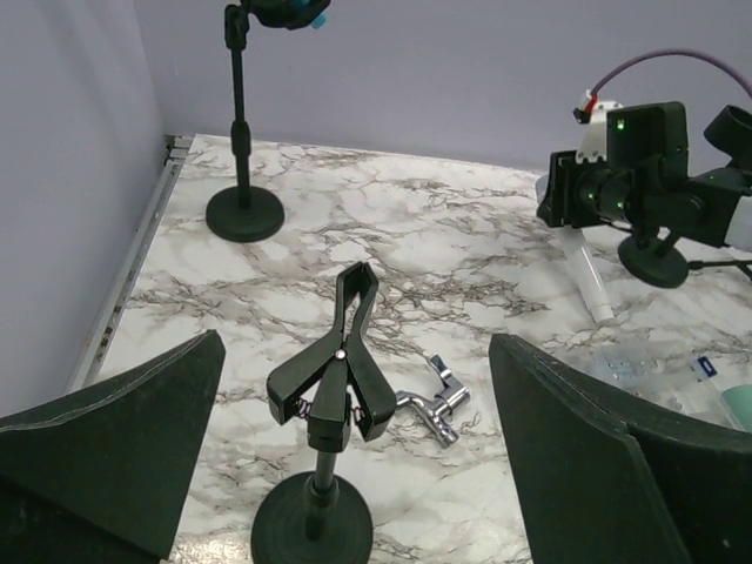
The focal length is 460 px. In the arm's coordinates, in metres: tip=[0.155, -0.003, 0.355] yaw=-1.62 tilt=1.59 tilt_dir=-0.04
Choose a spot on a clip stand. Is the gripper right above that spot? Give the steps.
Clip stand: pixel (314, 517)
Going straight down, the gripper lands at: (346, 404)
Gap right in the picture ≈ -0.005 m
Gap up in the picture ≈ 0.012 m (measured parallel to the ground, though from here the point appears below the landing spot)
Picture right, in the arm's axes = (cos(yaw), sin(yaw)) = (cos(-1.62), sin(-1.62)) = (-0.049, -0.999)
Picture up, in the arm's axes = (-sin(yaw), cos(yaw)) = (0.999, -0.049)
Move = gap right * picture right + gap up * picture up = -0.005 * (-0.049, -0.999) + 0.012 * (0.999, -0.049) = (0.012, 0.004) m
Target = tip + move = (0.155, -0.003) + (0.012, 0.004) = (0.167, 0.001) m
Distance to move = sqrt(0.012^2 + 0.004^2) = 0.013 m
Lined up (within 0.02 m)? 0.013 < 0.02, so yes
